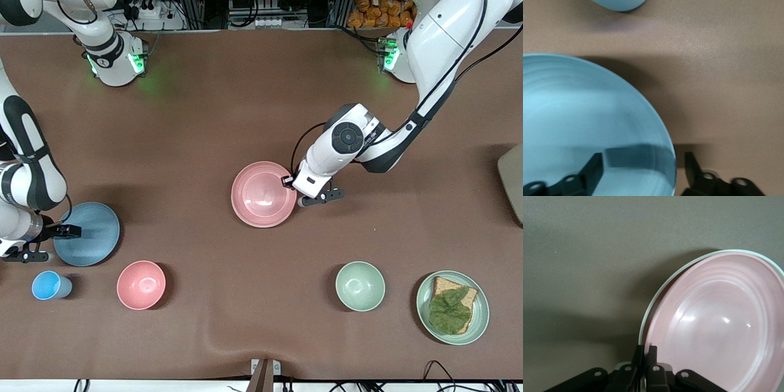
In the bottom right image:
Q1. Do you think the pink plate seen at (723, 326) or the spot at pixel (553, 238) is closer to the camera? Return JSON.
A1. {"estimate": "spot at pixel (553, 238)"}

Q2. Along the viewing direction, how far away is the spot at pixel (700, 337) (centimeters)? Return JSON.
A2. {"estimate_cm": 18.7}

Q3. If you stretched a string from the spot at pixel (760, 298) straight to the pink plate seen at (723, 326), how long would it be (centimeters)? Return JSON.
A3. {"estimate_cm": 5.1}

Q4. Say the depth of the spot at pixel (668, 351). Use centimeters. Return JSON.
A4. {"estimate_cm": 17.3}

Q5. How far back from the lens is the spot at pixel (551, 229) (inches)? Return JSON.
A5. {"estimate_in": 6.2}

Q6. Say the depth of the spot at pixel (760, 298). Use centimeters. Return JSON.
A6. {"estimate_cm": 18.5}

